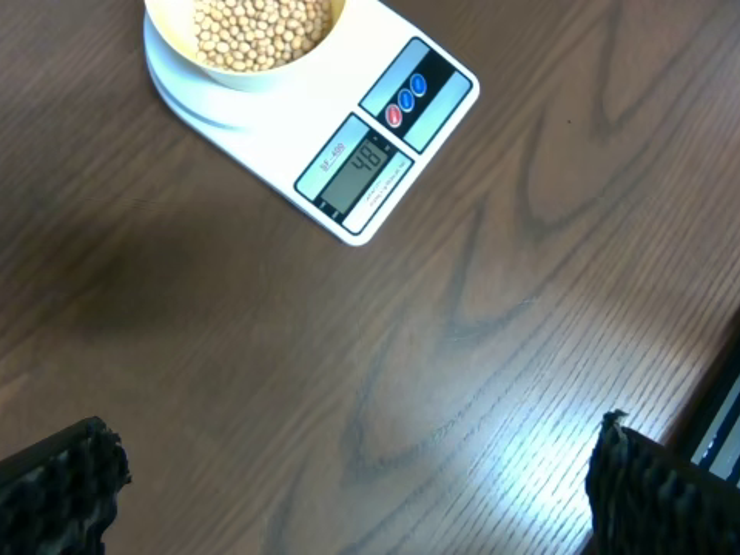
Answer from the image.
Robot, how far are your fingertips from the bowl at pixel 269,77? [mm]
249mm
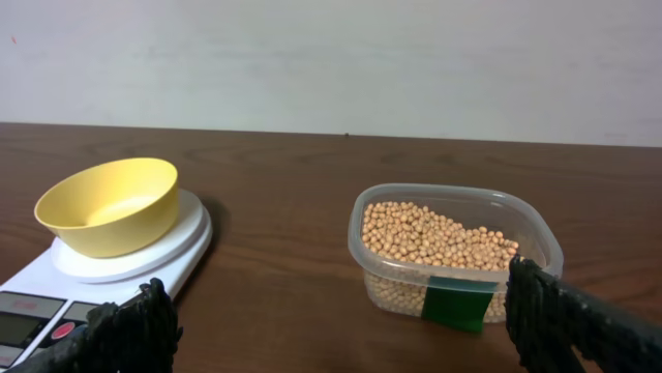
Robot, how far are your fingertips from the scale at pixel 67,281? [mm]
312mm
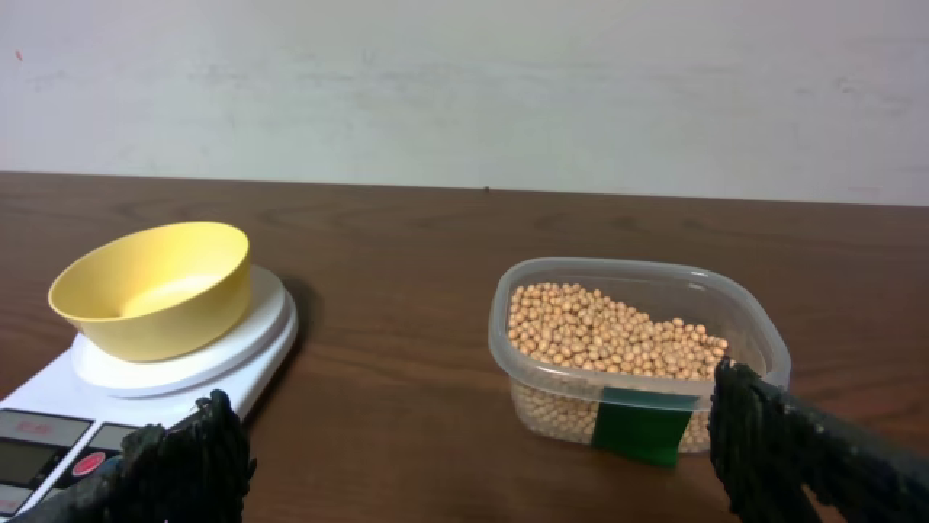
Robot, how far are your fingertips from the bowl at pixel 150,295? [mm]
345mm
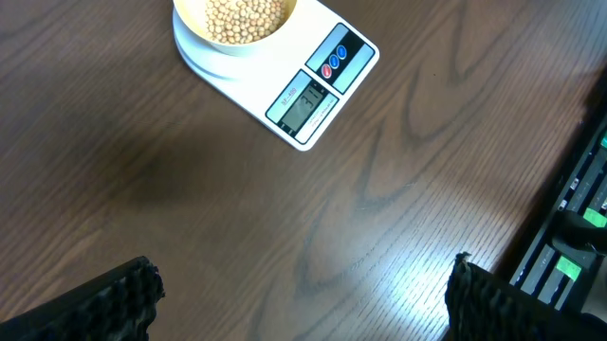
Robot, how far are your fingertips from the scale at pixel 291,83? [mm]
280mm
